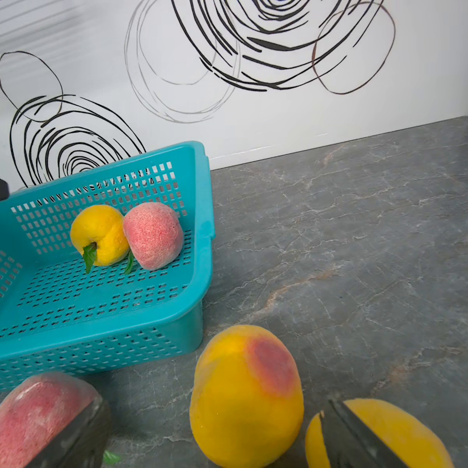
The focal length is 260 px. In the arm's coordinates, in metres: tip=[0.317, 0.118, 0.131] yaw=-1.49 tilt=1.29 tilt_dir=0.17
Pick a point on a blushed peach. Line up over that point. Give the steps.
Blushed peach: at (247, 392)
Going straight down, the gripper lands at: (256, 431)
Error right in the image: about -0.002 m
Error up in the image: about 0.015 m
Image right, in the arm's axes = (cos(yaw), sin(yaw)) = (cos(-1.49), sin(-1.49)) = (0.081, -0.997)
Image up, in the arm's axes = (-sin(yaw), cos(yaw)) = (0.997, 0.081)
Move = error right * image right + error up * image up = -0.002 * (0.081, -0.997) + 0.015 * (0.997, 0.081) = (0.015, 0.003) m
Target = tip + move = (0.317, 0.118) + (0.015, 0.003) = (0.332, 0.121) m
Length of the move = sqrt(0.015^2 + 0.003^2) = 0.015 m
Lined up before moving (within 0.02 m)? 0.015 < 0.02, so yes
